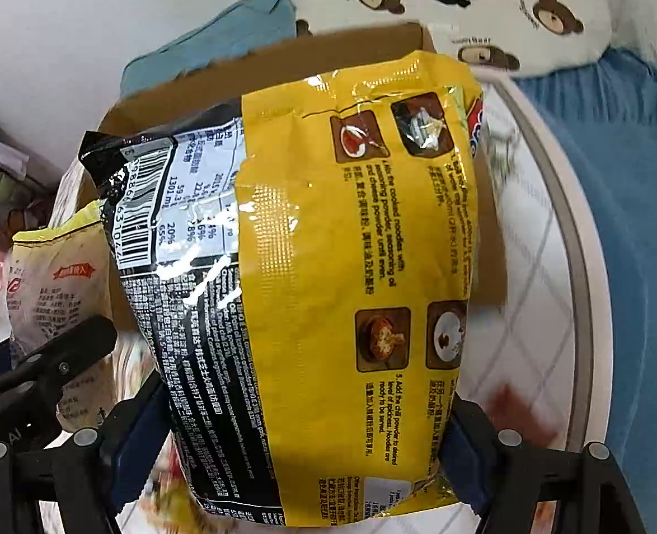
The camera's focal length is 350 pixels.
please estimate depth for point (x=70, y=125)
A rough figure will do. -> 49 inches
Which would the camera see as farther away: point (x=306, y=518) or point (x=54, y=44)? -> point (x=54, y=44)
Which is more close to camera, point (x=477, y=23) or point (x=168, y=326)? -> point (x=168, y=326)
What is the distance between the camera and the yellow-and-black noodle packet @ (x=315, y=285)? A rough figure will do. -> 3 inches
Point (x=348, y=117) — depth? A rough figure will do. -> 3 inches
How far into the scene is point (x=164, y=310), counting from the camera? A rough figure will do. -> 3 inches
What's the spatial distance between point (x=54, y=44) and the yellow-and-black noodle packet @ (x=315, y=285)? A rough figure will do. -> 60 inches
